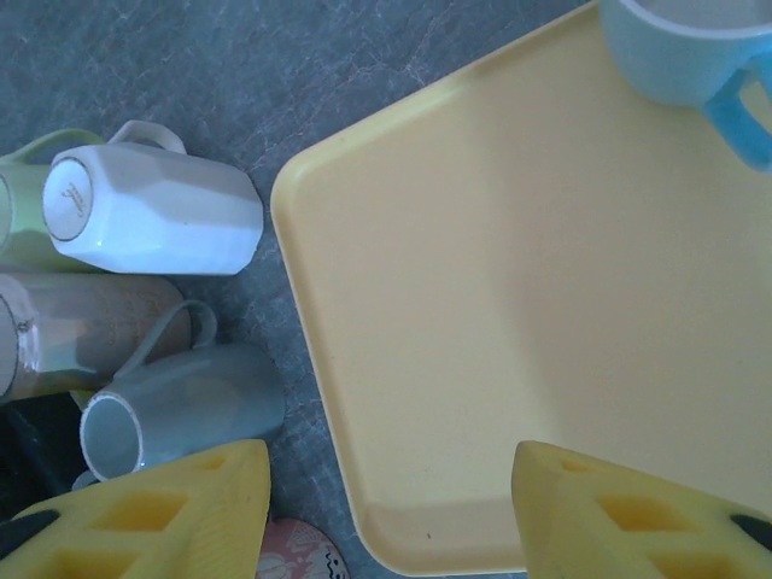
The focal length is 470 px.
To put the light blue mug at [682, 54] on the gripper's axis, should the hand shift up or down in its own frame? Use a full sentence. For pointing at the light blue mug at [682, 54], the required vertical shift in the gripper's own frame is up.
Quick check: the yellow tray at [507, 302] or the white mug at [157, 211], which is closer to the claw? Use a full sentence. Between the yellow tray at [507, 302] and the white mug at [157, 211], the end effector is closest to the yellow tray.
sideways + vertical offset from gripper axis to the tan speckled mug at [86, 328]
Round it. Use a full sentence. The in-plane displacement from the gripper axis to the tan speckled mug at [86, 328] amounts to 19 centimetres left and 8 centimetres down.
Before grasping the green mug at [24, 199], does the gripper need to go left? yes
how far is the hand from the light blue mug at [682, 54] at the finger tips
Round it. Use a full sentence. The light blue mug at [682, 54] sits 16 centimetres from the gripper's fingertips.
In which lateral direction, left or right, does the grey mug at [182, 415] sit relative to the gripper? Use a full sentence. In the photo, the grey mug at [182, 415] is found to the left of the gripper.
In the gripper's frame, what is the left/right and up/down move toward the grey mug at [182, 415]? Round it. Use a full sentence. To center the grey mug at [182, 415] on the tool axis, the gripper moves 12 centimetres left and 11 centimetres down.
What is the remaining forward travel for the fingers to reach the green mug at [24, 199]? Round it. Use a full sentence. The forward distance from the fingertips along the tool axis to the green mug at [24, 199] is 22 centimetres.
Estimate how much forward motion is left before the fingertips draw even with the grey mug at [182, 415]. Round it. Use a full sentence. The fingertips would come level with the grey mug at [182, 415] after a forward move of 14 centimetres.
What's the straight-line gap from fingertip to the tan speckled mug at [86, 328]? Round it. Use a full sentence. The tan speckled mug at [86, 328] sits 27 centimetres from the gripper's fingertips.
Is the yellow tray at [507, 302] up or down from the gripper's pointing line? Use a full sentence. In gripper coordinates, pointing straight at the yellow tray at [507, 302] requires the gripper to move down.
